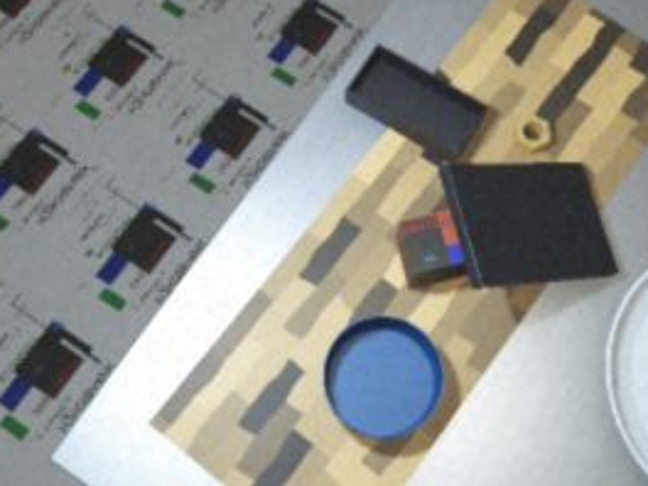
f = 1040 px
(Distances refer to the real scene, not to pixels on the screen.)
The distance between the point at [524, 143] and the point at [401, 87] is 5.3 inches.
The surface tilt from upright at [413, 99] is 89°.
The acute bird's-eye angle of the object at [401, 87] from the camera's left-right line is 32°.
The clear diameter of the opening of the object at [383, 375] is 4.1 inches.
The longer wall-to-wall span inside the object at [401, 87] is 4.8 inches.
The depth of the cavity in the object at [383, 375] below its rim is 1.2 inches.
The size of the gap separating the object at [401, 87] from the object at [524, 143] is 1.2 inches.
